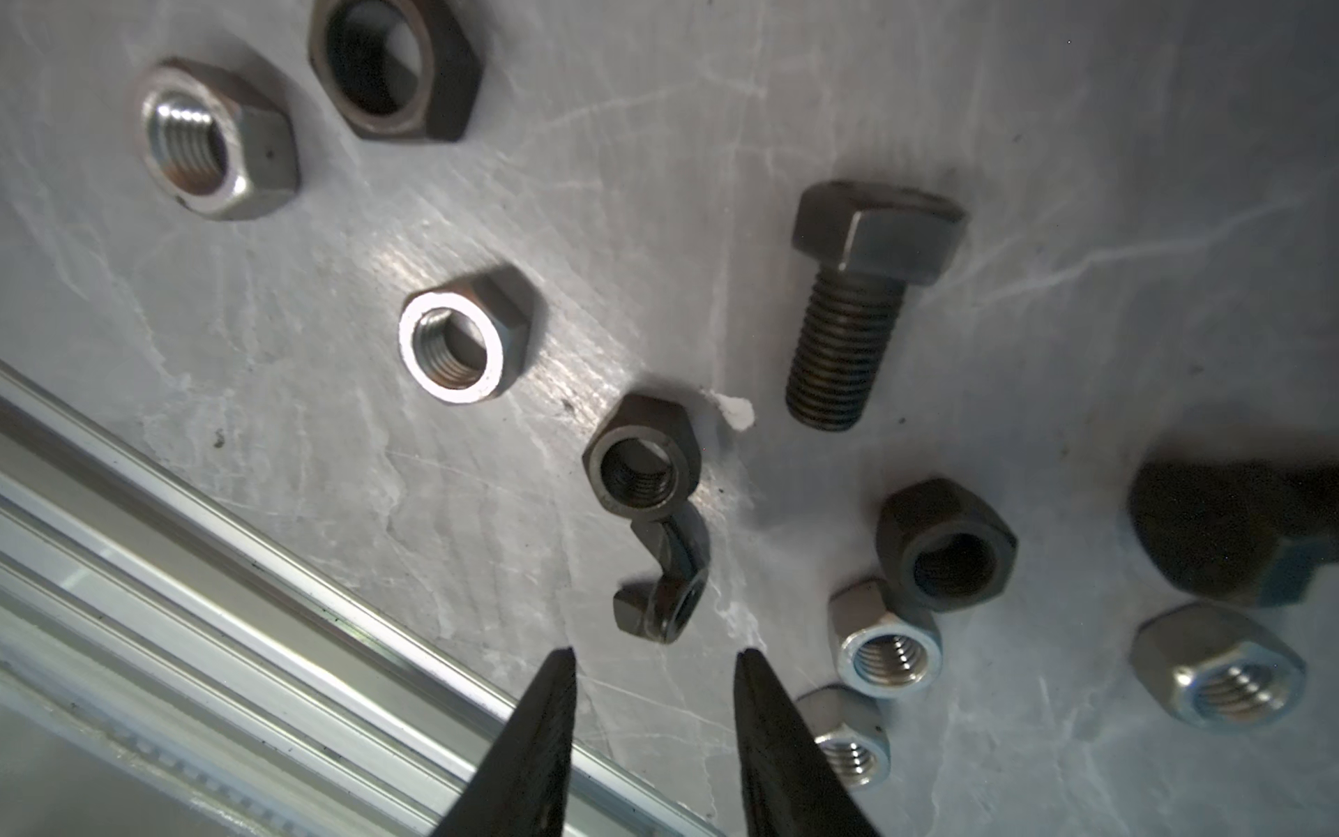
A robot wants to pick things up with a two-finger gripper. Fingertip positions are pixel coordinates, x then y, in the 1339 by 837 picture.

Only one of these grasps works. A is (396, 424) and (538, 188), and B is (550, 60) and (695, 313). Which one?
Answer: A

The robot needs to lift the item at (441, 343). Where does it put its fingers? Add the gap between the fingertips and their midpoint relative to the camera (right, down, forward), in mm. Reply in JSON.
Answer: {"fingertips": [[412, 232], [530, 429]], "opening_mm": 47, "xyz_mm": [-41, -15, 106]}

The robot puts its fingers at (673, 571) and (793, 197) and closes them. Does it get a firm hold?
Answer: No

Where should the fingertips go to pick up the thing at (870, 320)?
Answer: [[712, 282], [939, 335]]

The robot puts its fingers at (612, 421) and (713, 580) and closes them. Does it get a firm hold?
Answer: No

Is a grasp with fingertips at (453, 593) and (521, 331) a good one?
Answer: No

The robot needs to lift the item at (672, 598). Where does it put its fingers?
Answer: [[540, 506], [789, 481]]

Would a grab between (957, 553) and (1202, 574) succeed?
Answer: No

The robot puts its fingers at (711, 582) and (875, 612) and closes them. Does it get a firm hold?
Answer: No

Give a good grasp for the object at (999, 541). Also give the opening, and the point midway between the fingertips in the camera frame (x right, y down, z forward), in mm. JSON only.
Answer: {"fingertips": [[840, 518], [1030, 543]], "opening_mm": 42, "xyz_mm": [64, 27, 108]}

